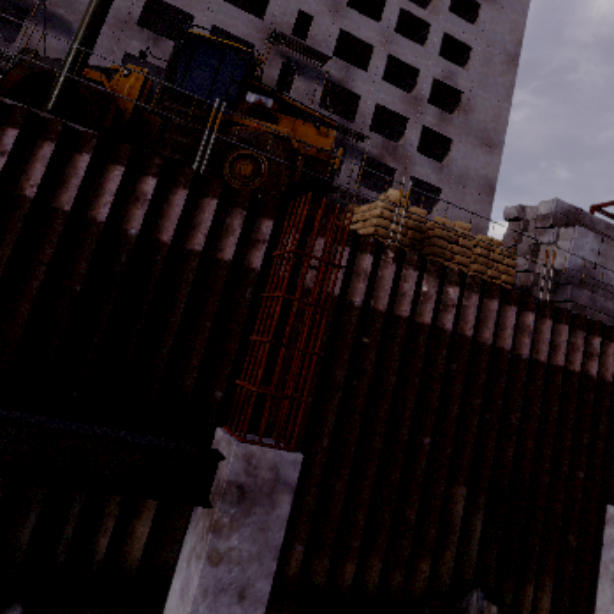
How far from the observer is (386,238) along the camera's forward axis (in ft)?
38.2

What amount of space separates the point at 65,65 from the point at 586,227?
41.2 feet

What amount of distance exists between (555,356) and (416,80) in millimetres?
33444

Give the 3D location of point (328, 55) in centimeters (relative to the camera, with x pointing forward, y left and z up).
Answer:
(3383, -138, 1624)

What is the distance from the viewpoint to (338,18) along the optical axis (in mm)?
35972

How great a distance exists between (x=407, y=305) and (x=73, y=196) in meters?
5.95

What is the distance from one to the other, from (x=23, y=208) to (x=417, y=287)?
266 inches

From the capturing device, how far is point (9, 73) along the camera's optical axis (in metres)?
12.0

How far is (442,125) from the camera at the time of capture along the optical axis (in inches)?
1550

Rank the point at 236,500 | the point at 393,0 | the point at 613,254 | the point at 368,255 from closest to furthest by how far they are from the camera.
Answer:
the point at 236,500 → the point at 368,255 → the point at 613,254 → the point at 393,0

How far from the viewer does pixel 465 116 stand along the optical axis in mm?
40156

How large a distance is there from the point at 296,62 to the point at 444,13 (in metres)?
13.6

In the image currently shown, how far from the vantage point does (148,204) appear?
8.70m

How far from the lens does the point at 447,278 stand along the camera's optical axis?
11.0 meters

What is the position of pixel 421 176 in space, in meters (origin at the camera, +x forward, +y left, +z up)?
(38.71, -8.23, 9.48)

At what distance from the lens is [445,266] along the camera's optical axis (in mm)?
11009

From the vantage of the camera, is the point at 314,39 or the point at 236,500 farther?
the point at 314,39

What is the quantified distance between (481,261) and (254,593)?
945 cm

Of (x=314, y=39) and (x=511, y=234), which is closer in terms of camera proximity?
(x=511, y=234)

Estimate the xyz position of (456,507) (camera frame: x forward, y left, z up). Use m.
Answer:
(11.00, -2.80, -3.55)

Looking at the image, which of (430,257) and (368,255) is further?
(430,257)

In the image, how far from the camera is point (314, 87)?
1393 inches

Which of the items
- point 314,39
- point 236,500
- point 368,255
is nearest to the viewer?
point 236,500
